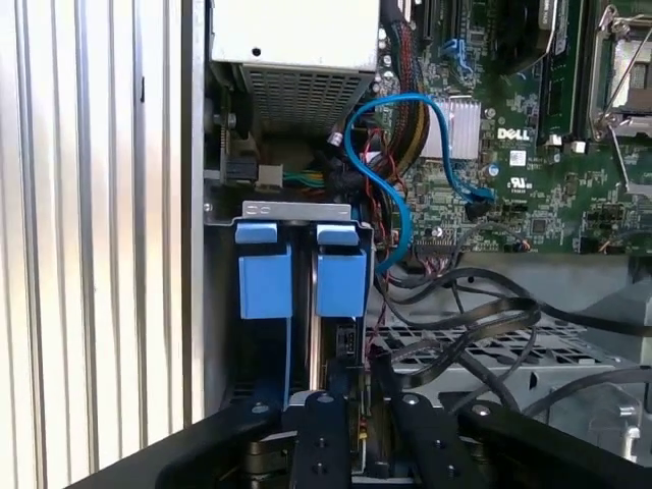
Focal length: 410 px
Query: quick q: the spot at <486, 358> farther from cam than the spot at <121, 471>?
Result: yes
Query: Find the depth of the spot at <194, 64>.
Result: around 14.2 cm
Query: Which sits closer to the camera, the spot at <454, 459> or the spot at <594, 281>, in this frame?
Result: the spot at <454, 459>
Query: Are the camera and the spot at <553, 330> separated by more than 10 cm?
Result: yes
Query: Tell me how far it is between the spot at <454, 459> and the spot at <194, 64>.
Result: around 14.4 cm
